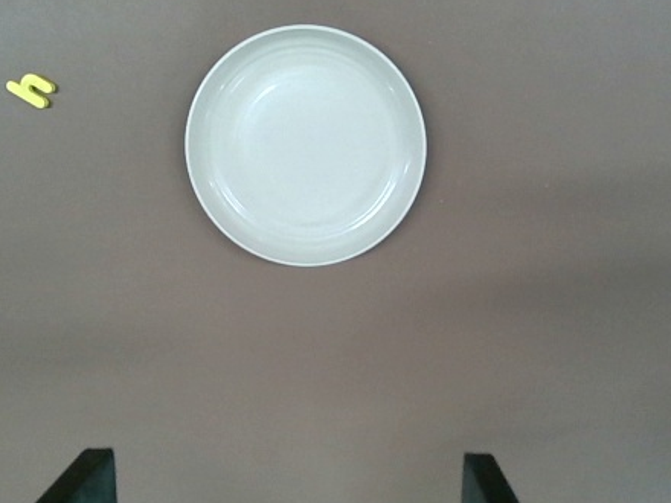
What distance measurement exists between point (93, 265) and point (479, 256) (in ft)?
1.158

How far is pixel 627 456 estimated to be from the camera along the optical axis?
59.8 cm

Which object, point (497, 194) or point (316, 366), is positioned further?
point (316, 366)

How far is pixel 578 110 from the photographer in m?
0.500

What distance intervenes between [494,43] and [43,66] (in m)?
0.375

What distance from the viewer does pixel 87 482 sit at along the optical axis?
132 millimetres

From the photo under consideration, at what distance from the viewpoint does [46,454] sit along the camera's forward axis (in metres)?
0.599

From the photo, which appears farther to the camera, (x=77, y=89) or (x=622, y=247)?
(x=622, y=247)

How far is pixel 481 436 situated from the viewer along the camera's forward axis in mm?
592

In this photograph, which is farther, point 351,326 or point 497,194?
point 351,326

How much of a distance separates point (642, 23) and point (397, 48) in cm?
20.2

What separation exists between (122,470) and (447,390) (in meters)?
0.342

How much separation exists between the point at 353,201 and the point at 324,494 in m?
0.312

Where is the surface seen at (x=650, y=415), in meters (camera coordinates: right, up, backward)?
(0.313, -0.163, -0.584)

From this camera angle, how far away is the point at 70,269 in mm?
541

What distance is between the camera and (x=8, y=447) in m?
0.597

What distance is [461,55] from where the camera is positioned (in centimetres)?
48.7

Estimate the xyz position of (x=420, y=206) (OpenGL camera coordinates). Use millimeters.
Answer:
(75, 40, -524)

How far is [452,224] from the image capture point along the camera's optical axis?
0.529 m

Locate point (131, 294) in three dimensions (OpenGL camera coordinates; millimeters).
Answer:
(-190, -41, -548)

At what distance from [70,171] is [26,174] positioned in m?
0.040
